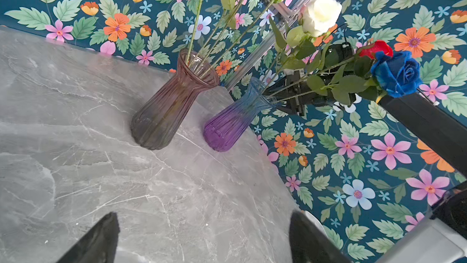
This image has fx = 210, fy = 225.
With respect to the fingers, the vase located at (156,121) is located on the left.
The forward distance from the fingertips along the gripper's axis to the blue artificial rose is 9.9 in.
